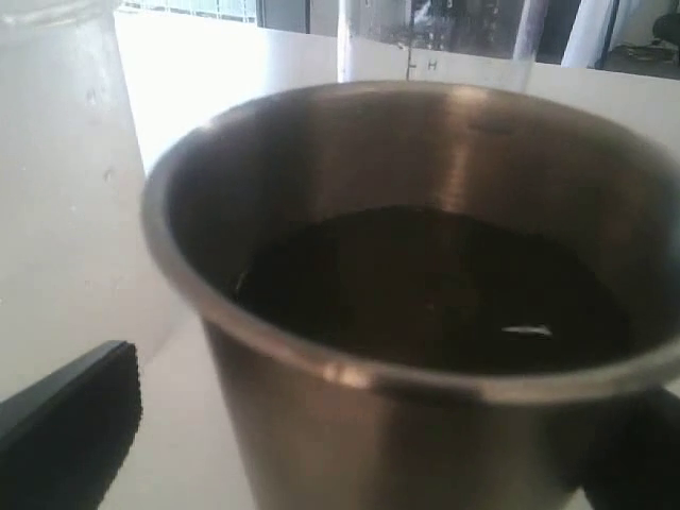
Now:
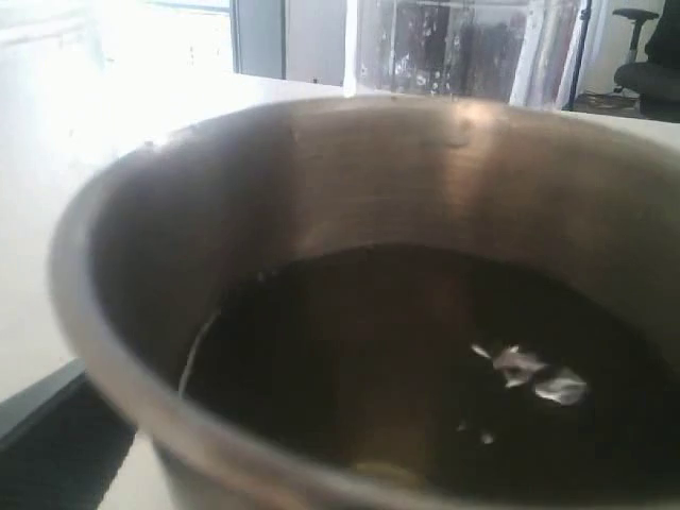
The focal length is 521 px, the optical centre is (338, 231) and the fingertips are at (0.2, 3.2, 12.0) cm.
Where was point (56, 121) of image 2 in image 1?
[78, 87]
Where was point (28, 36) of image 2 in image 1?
[49, 17]
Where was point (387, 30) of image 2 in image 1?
out of view
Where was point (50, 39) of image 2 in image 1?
[68, 19]
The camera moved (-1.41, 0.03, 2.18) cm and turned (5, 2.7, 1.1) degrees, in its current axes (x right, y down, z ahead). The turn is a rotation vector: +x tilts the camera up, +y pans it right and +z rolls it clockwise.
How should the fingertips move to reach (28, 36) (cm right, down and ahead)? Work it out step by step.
In image 1: (49, 17)
Lens distortion: small
Without the rotation = (49, 17) rotated by (-5, -2.7, -1.1) degrees = (22, 69)
Parallax in y = 69 - 36 = 33 px
Pixels from centre = 69 - 231 = -162 px
Depth = (focal length * move down - pixels from centre * move ahead) / parallax = (521 * 0.03 - (-162) * 2.18) / 33 = (15.63 - (-353.16)) / 33 = 368.79 / 33 = 11.2 cm
Right of the camera = (x - centre x) * depth / focal length = (28 - 338) * 11.2 / 521 = -6.7 cm
Down from the camera = (y - centre y) * depth / focal length = (36 - 231) * 11.2 / 521 = -4.2 cm
From the fingertips = (right, down, depth) - fingertips = (-6.7, -4.2, 11.2) - (0.2, 3.2, 12.0) = (-6.9, -7.4, -0.8) cm
Between the fingers? no
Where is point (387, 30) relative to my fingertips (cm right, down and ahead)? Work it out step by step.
In image 1: out of view, so can't triangulate
Depth by eye ~ 18.4 cm
Right of the camera = (x - centre x) * depth / focal length = (387 - 338) * 18.4 / 521 = 1.7 cm
Down from the camera = (y - centre y) * depth / focal length = (30 - 231) * 18.4 / 521 = -7.1 cm
From the fingertips = (right, down, depth) - fingertips = (1.7, -7.1, 18.4) - (0.2, 3.2, 12.0) = (1.5, -10.3, 6.4) cm
Between the fingers? no
